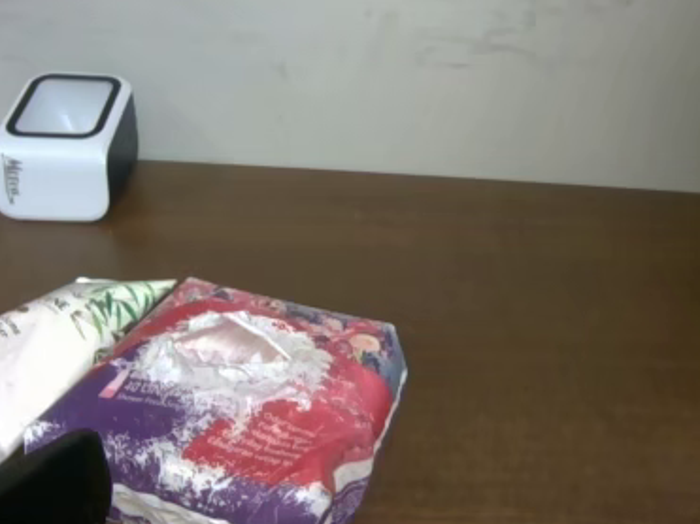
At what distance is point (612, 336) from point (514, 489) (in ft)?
0.519

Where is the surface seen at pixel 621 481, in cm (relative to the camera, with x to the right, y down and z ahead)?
(13.8, 11.2, 30.2)

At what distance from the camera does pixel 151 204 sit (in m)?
0.550

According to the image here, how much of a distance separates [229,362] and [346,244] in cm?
23.6

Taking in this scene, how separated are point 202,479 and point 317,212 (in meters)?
0.338

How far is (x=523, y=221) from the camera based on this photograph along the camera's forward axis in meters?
0.548

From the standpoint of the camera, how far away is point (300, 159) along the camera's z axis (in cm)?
62.6

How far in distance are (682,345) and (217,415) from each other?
31.3cm

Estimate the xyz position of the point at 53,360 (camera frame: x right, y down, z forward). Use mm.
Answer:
(-153, 51, 336)

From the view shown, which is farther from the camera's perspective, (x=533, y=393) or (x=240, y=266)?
(x=240, y=266)

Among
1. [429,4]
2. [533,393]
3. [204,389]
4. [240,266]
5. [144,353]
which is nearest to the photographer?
[204,389]

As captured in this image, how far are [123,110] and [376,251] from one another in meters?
0.245

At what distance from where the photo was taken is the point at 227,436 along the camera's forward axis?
9.80 inches

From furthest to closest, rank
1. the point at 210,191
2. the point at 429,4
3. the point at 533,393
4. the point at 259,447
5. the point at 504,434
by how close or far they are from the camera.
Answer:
1. the point at 210,191
2. the point at 429,4
3. the point at 533,393
4. the point at 504,434
5. the point at 259,447

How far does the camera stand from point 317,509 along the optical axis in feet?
0.757

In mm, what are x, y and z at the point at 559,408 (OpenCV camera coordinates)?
(121, 85, 346)

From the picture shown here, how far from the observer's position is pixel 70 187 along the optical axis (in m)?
0.501

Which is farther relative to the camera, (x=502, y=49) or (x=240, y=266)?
(x=502, y=49)

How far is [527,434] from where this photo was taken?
0.329m

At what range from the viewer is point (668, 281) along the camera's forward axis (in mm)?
469

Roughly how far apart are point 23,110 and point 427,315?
0.373 m

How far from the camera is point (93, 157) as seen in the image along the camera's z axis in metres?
0.491

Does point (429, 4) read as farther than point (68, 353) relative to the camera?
Yes
